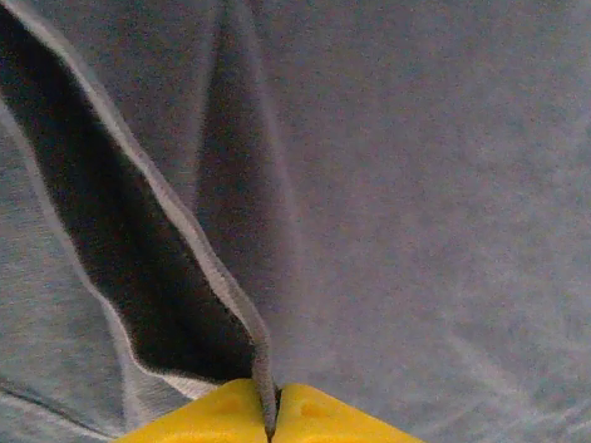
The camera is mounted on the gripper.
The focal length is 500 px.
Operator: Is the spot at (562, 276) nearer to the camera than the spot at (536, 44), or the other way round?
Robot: the spot at (536, 44)
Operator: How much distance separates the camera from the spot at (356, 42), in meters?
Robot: about 0.158 m
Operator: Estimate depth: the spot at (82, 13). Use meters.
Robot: about 0.123 m
